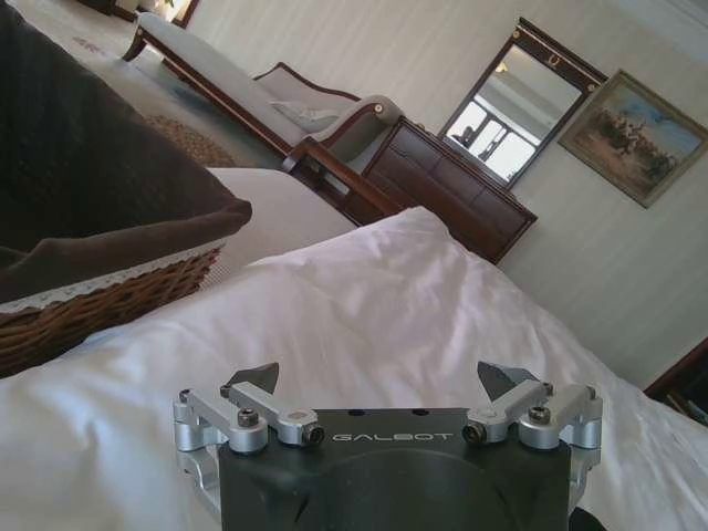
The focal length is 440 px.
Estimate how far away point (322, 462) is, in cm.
11.4
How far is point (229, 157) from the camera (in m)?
2.73
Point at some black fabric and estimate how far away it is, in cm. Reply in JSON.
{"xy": [102, 198], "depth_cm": 52.4}
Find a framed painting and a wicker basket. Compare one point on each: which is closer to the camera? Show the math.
Framed painting: pixel (631, 135), depth ≈ 301.3 cm
Wicker basket: pixel (35, 334), depth ≈ 29.1 cm
Compare the depths: 29.1 < 301.3
Answer: wicker basket
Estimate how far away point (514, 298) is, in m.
1.32
